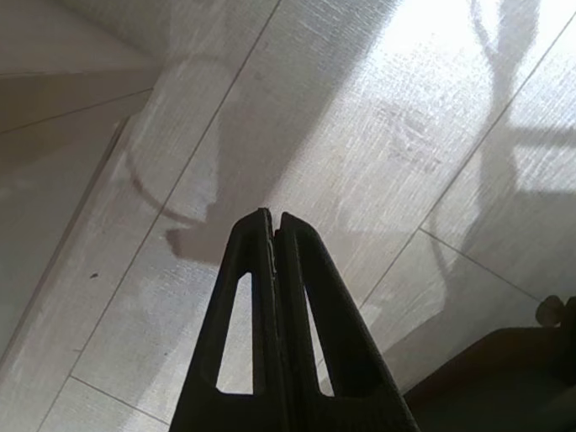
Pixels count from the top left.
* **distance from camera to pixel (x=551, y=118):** 47 cm
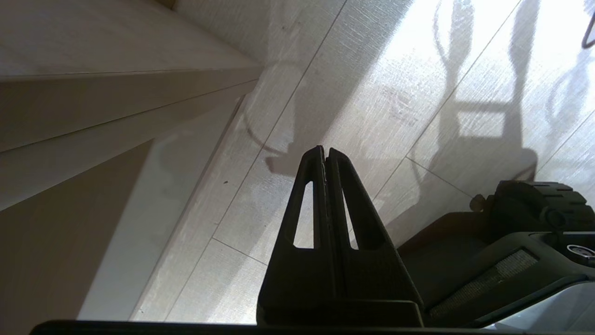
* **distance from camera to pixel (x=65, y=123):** 8 cm
